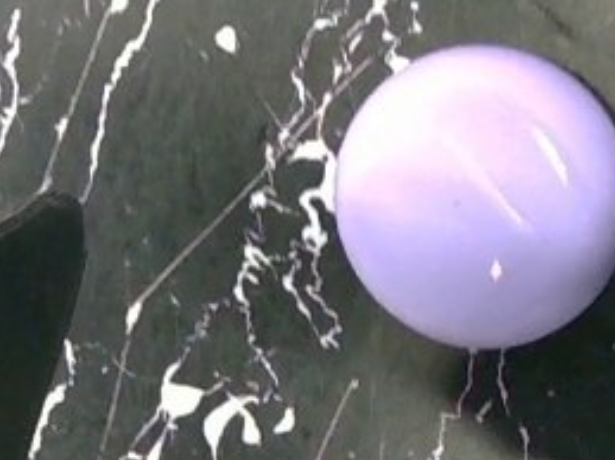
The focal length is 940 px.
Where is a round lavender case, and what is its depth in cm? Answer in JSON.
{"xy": [483, 195], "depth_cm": 14.4}
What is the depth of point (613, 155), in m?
0.15
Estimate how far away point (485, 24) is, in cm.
16.6
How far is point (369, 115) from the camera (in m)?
0.15
